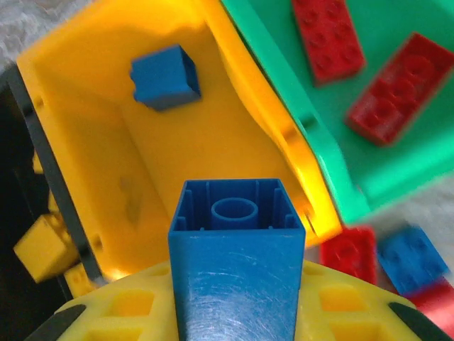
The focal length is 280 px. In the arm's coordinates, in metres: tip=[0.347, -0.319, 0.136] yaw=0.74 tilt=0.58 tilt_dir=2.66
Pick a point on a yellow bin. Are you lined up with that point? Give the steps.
Yellow bin: at (213, 149)
Spot straight below the gripper: (234, 275)
Gap right in the image ~ -0.041 m
Gap up in the image ~ 0.063 m
Image right, in the arm's axes = (cos(yaw), sin(yaw)) = (cos(0.74), sin(0.74)) = (0.738, 0.674)
Image up, in the arm's axes = (-sin(yaw), cos(yaw)) = (-0.674, 0.738)
Move = gap right * image right + gap up * image up = -0.041 * (0.738, 0.674) + 0.063 * (-0.674, 0.738) = (-0.073, 0.019) m
Goal = tip + move = (0.347, -0.319) + (-0.073, 0.019) = (0.274, -0.300) m
Distance to move = sqrt((-0.073)**2 + 0.019**2) = 0.075 m
Lined up (within 0.02 m)? 0.075 >= 0.02, so no
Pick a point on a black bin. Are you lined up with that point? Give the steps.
Black bin: at (14, 177)
Spot straight below the gripper: (234, 275)
Gap right in the image ~ -0.232 m
Gap up in the image ~ 0.045 m
Image right, in the arm's axes = (cos(yaw), sin(yaw)) = (cos(0.74), sin(0.74)) = (0.738, 0.674)
Image up, in the arm's axes = (-sin(yaw), cos(yaw)) = (-0.674, 0.738)
Move = gap right * image right + gap up * image up = -0.232 * (0.738, 0.674) + 0.045 * (-0.674, 0.738) = (-0.202, -0.123) m
Goal = tip + move = (0.347, -0.319) + (-0.202, -0.123) = (0.145, -0.442) m
Distance to move = sqrt((-0.202)**2 + (-0.123)**2) = 0.237 m
Lined up (within 0.02 m)? 0.237 >= 0.02, so no
